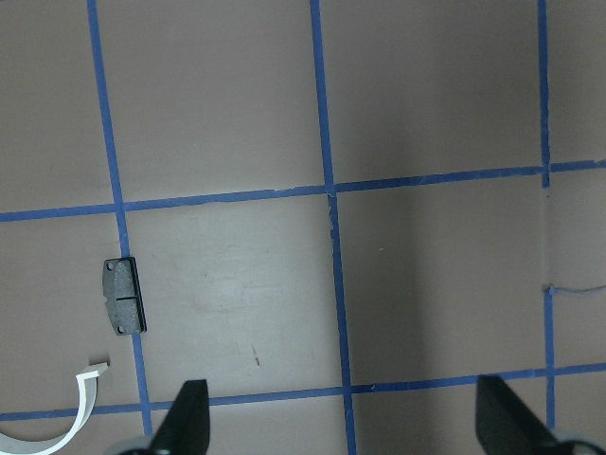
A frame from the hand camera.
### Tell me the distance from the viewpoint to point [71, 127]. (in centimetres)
48.5 centimetres.

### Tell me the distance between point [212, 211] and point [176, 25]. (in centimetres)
20.5 centimetres.

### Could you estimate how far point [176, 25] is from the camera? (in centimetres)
47.3 centimetres.

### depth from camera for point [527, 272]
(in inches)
19.9 inches.

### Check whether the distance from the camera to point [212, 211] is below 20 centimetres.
No.

